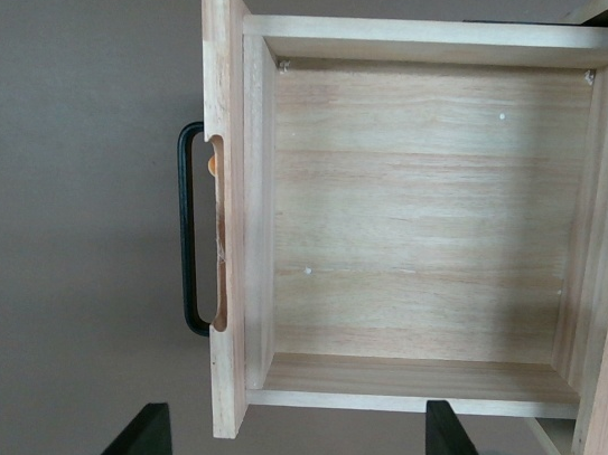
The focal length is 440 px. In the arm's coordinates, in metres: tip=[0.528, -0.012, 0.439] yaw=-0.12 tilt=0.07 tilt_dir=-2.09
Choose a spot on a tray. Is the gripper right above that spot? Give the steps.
Tray: at (414, 221)
Spot straight below the gripper: (320, 248)
Gap right in the image ≈ 0.083 m
Gap up in the image ≈ 0.024 m
Image right, in the arm's axes = (cos(yaw), sin(yaw)) = (cos(-0.12), sin(-0.12)) = (0.993, -0.120)
Image up, in the arm's axes = (-sin(yaw), cos(yaw)) = (0.120, 0.993)
Move = gap right × image right + gap up × image up = 0.083 × (0.993, -0.120) + 0.024 × (0.120, 0.993) = (0.085, 0.014) m
New position = tip + move = (0.528, -0.012) + (0.085, 0.014) = (0.613, 0.002) m
Distance to move = √(0.085² + 0.014²) = 0.086 m
Lined up (within 0.02 m)? 0.086 ≥ 0.02, so no
